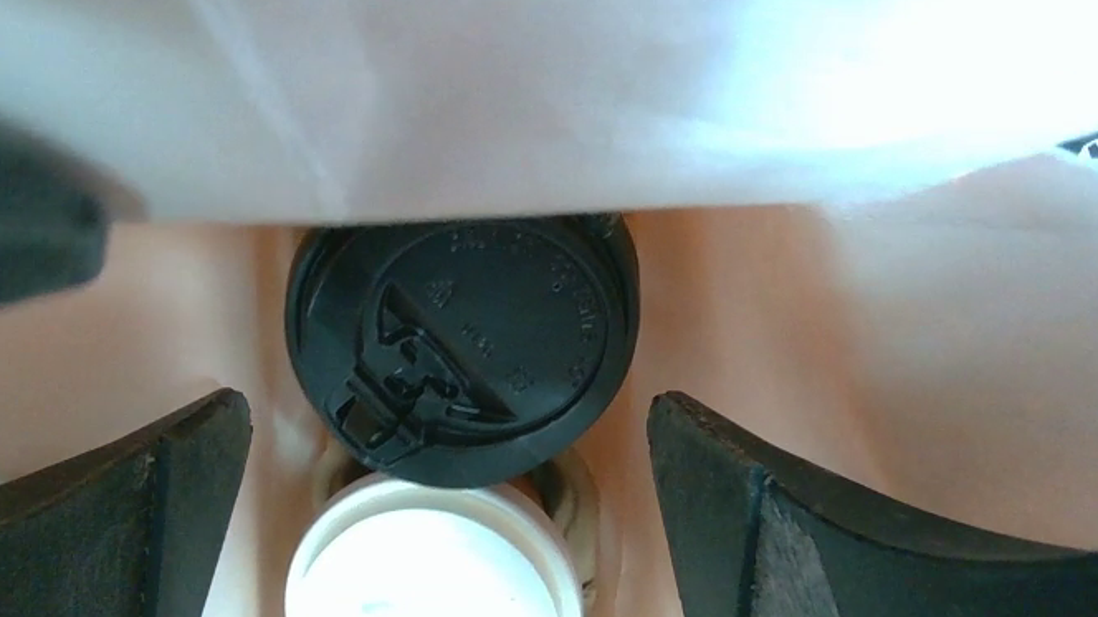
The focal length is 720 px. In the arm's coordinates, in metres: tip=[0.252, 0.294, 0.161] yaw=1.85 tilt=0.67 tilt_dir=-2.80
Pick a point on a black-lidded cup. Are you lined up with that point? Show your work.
Black-lidded cup: at (462, 351)
Going straight down, the gripper lands at: (444, 404)
Error right in the picture ≈ 0.004 m
Error up in the picture ≈ 0.012 m
Picture right, in the arm's axes = (cos(yaw), sin(yaw)) = (cos(1.85), sin(1.85)) = (-0.276, 0.961)
Picture up, in the arm's axes = (-sin(yaw), cos(yaw)) = (-0.961, -0.276)
Move = error right × picture right + error up × picture up = 0.004 × (-0.276, 0.961) + 0.012 × (-0.961, -0.276) = (-0.013, 0.001) m
Target = tip + move = (0.252, 0.294) + (-0.013, 0.001) = (0.239, 0.295) m
Distance to move = √((-0.013)² + 0.001²) = 0.013 m
Lined up (within 0.02 m)? 0.013 < 0.02, so yes
